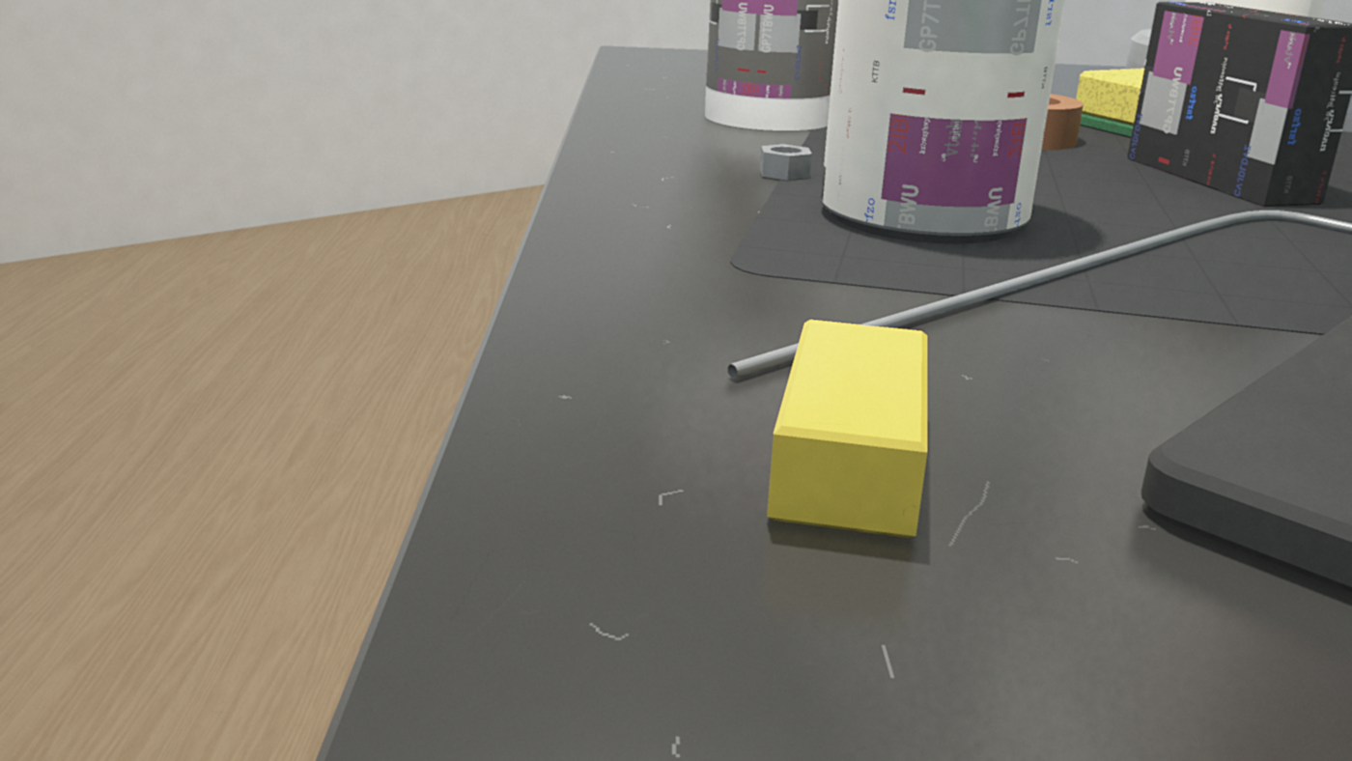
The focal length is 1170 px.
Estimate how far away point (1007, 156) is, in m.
0.384
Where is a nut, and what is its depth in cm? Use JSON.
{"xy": [785, 162], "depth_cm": 46.7}
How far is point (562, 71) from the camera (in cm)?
383.3
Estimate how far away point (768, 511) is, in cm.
21.6
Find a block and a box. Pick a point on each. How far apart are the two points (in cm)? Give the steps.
Block: pixel (853, 431), depth ≈ 21.0 cm
Box: pixel (1244, 100), depth ≈ 46.6 cm
Difference across the image ≈ 22.8 cm
Depth difference = 46.6 - 21.0 = 25.6 cm
Distance = sqrt(difference across the image^2 + depth difference^2) = sqrt(22.8^2 + 25.6^2) = 34.3 cm
